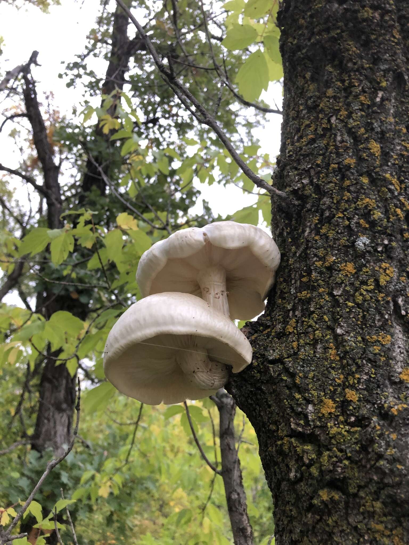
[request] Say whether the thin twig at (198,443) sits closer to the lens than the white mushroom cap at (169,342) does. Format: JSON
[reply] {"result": false}
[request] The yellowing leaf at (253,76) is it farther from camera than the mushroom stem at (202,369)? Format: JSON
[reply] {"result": true}
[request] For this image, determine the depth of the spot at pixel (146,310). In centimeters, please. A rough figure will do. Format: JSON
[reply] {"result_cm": 37}
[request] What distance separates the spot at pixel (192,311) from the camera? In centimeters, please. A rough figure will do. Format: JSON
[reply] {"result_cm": 36}
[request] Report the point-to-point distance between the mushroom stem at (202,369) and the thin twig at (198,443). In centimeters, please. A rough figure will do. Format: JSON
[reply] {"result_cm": 22}
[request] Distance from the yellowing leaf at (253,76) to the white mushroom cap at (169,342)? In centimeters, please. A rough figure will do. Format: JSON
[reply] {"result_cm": 36}
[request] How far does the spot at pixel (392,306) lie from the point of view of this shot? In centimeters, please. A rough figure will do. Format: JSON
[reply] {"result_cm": 34}
